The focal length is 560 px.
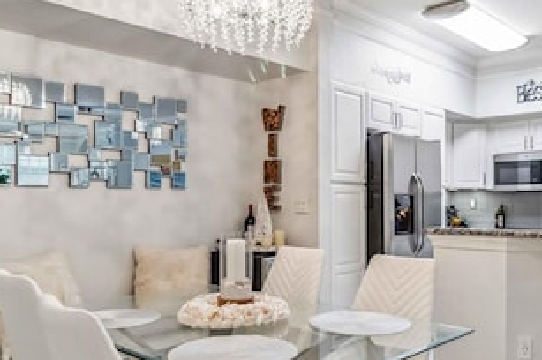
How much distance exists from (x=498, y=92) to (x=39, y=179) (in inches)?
182

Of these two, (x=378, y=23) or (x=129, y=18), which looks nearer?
(x=129, y=18)

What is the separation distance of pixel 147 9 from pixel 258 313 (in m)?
1.92

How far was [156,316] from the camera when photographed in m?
2.33

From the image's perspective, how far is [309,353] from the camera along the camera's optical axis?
1.74m

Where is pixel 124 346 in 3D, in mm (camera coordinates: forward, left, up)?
(1917, 491, -567)

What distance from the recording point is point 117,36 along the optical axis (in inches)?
131

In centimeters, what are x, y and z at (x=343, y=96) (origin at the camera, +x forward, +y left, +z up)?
(429, -56, 63)

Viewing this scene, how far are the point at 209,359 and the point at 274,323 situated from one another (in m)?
0.53

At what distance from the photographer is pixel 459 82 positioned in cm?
574

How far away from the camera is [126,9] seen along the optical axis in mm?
3127

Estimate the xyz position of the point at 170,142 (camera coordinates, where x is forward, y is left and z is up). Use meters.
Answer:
(3.91, 0.67, 0.25)

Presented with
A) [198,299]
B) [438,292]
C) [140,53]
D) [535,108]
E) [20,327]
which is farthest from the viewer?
[535,108]

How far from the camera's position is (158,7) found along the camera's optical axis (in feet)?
10.7

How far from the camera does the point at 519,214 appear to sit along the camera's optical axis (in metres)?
6.17

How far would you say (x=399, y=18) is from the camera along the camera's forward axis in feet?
15.2

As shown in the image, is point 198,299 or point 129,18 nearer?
point 198,299

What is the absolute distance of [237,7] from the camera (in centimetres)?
251

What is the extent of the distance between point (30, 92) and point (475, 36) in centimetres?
348

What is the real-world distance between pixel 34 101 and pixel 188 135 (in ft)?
3.43

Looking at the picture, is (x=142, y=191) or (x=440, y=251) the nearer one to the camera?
(x=440, y=251)

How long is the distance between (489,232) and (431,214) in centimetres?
203

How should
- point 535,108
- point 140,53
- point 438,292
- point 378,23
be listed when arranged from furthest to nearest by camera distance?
point 535,108, point 378,23, point 140,53, point 438,292
